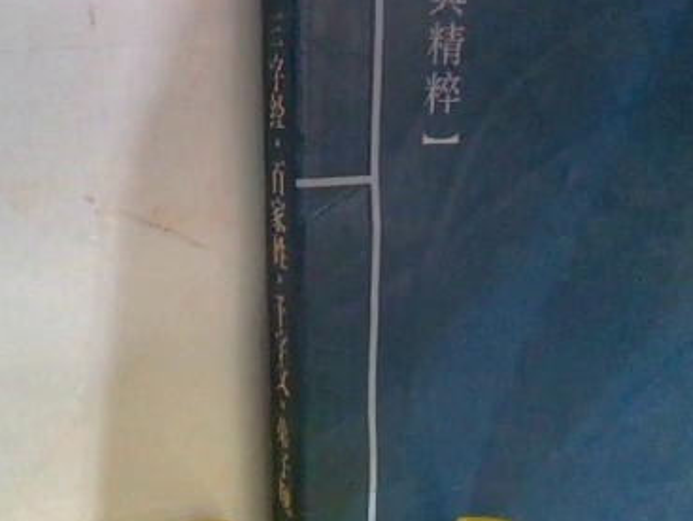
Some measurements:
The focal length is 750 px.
So how far away from us is the spot at <282, 67> in this picture? Answer in a sentence.
Answer: The z-distance from the camera to the spot at <282, 67> is 7.7 centimeters.
How far is the spot at <106, 472> from me, looking through this camera? Answer in a sentence.
Answer: In camera coordinates, the spot at <106, 472> has a depth of 8.1 centimeters.
distance from camera to the spot at <578, 114>? Answer in a sentence.
Answer: As far as I can tell, the spot at <578, 114> is 9.3 centimeters from the camera.
Depth reading at the spot at <172, 274>? Answer in a sentence.
Answer: Seen from the camera, the spot at <172, 274> lies at a depth of 8.0 centimeters.
What is the Euclidean distance between the spot at <497, 78> and the spot at <167, 378>? Answer in a sentence.
Answer: The segment joining the spot at <497, 78> and the spot at <167, 378> has a length of 5.1 centimeters.
What's the depth of the spot at <497, 78> in this frame? Tell me briefly.
Answer: The spot at <497, 78> sits 8.7 centimeters from the camera.
What's the z-distance of the spot at <167, 378> from the camera? Answer in a sentence.
Answer: From the viewpoint of this photo, the spot at <167, 378> is 8.2 centimeters away.
